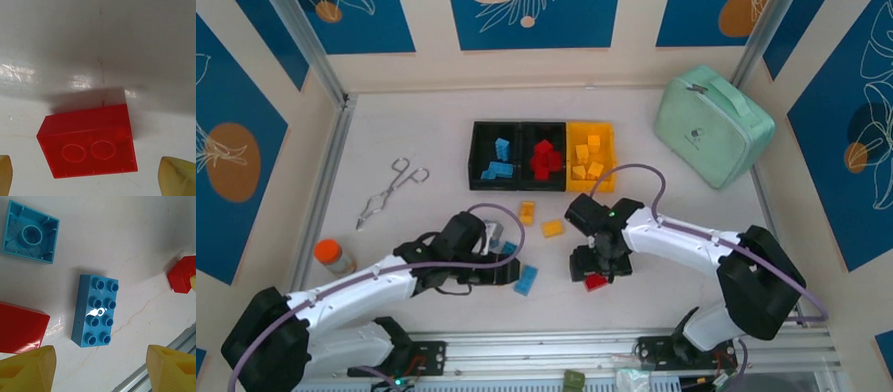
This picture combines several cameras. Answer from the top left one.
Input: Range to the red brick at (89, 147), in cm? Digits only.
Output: 10.6
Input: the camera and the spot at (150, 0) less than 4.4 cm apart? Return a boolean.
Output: false
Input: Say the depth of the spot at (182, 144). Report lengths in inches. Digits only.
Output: 5.1
